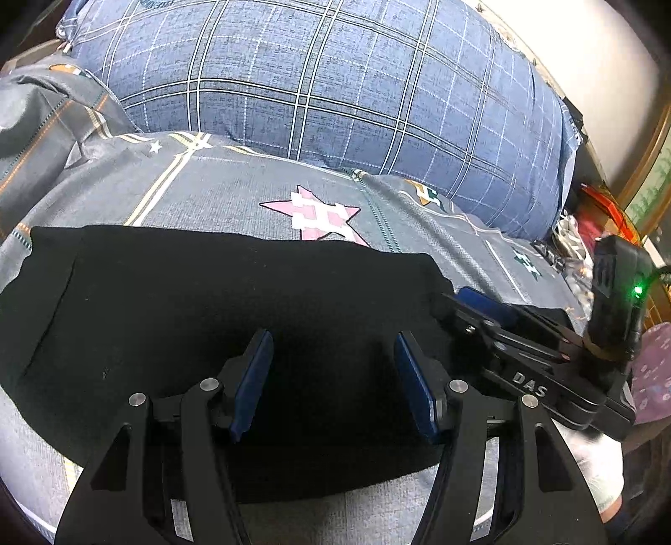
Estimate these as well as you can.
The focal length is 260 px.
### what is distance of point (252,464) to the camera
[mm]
86

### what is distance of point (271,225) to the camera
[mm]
210

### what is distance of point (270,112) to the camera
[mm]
306

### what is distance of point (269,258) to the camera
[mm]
152

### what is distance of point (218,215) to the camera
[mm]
198

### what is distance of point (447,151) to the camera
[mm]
399

